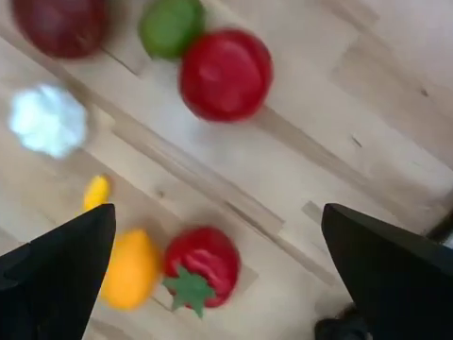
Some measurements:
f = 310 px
If y grows downward from the top of the photo, does the small red tomato at pixel column 225, row 80 have a smaller y than the green round fruit at pixel column 173, row 22? Format: JSON
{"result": "no"}
If the photo is trimmed a little at a time from the bottom, which of the green round fruit at pixel column 173, row 22 or the small red tomato at pixel column 225, row 80 gets cut off first? Format: JSON
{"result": "the small red tomato"}
